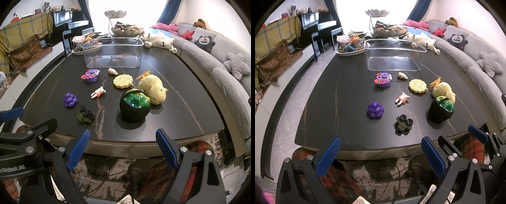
Input: Camera distance of pixel (378,77)? I need it in cm.
Output: 29.2 centimetres
Input: The dark marble-veined desk seen at (320,97) is how far from the camera? I need it in cm.
Output: 26.8 centimetres
Input: Which is closer: pixel (386,89), pixel (426,123)?
Output: pixel (426,123)
Input: quick check: pixel (389,147) or pixel (390,87) closer to cam?
Output: pixel (389,147)
Input: How much more distant than pixel (462,106) is pixel (310,65)? I need it in cm.
Output: 106.8 centimetres
Input: Measure pixel (462,106) to pixel (390,87), straight line. I need it in cm.
Output: 26.6 centimetres
